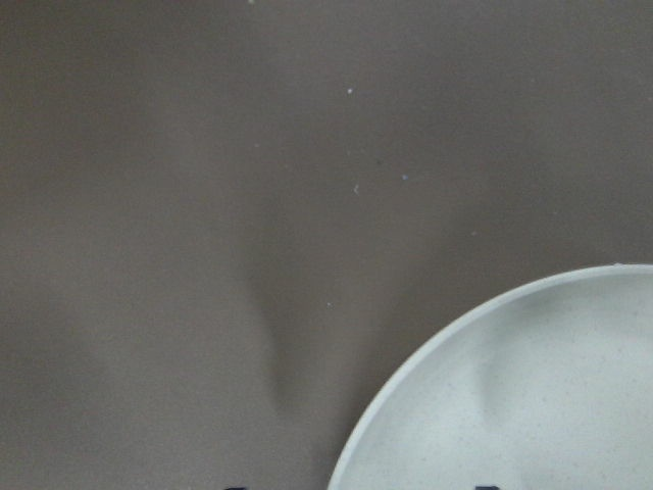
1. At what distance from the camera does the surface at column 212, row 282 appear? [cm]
17.1 cm.
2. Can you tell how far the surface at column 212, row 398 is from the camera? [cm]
17.5 cm.
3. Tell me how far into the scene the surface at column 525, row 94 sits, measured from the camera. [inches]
6.7 in.
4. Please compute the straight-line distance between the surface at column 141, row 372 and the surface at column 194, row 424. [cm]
2.7 cm.
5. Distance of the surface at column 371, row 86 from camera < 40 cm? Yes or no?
Yes.
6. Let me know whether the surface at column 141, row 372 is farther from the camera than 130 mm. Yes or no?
Yes.
